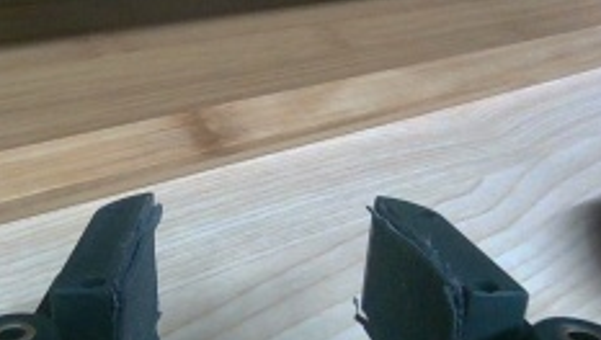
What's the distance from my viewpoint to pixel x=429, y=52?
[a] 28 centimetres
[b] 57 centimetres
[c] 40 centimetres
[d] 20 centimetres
a
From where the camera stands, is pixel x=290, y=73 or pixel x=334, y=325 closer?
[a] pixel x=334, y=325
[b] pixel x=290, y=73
a
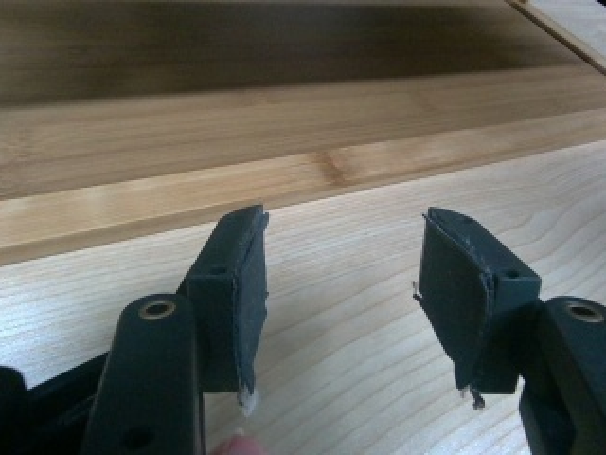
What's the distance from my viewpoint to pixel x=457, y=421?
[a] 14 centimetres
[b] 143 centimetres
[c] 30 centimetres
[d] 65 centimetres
a
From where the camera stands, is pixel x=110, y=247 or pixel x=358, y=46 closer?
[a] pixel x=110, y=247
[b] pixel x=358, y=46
a
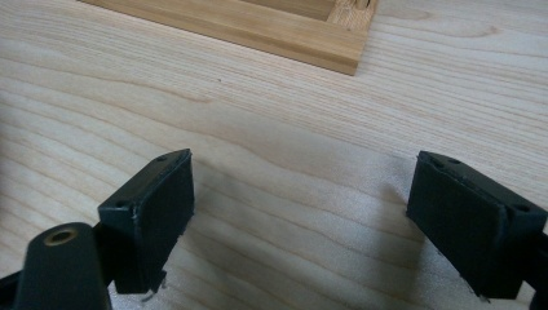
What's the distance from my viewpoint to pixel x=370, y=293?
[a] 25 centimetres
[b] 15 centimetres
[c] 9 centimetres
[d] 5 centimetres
c
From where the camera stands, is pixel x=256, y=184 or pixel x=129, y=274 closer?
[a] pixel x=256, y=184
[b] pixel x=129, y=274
b
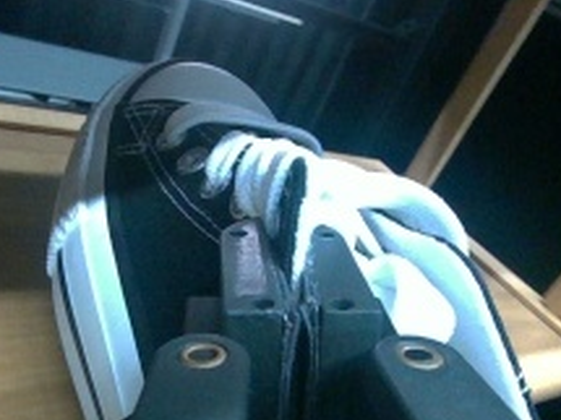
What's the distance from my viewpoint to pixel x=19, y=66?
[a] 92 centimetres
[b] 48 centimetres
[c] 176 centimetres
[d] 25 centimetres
c
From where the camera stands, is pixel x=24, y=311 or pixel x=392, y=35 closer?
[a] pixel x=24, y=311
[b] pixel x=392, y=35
a
